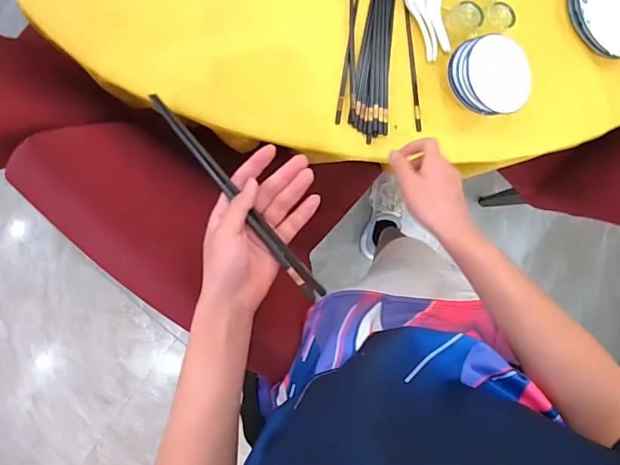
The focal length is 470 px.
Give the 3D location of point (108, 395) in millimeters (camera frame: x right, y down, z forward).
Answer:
(-691, 510, 1388)

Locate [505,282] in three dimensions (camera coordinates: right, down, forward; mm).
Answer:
(192, 45, 426)

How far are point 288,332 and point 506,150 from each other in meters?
0.454

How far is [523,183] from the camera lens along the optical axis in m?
1.031

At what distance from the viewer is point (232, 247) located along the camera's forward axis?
16.40 inches

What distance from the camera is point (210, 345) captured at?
0.415 m

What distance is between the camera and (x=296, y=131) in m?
0.650

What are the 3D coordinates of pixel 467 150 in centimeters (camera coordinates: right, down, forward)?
(23.6, -13.2, 68.0)

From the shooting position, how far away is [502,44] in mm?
576

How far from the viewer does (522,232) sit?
58.23 inches

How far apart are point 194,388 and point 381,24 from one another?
55.6cm

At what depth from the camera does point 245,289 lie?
0.433m

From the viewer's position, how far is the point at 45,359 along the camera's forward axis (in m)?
1.373

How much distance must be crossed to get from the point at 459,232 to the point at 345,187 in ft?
1.759

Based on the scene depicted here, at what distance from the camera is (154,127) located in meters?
0.588

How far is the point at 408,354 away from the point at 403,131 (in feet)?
1.297
